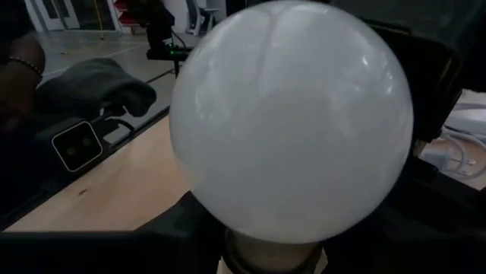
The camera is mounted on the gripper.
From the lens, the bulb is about 0.051 m away.
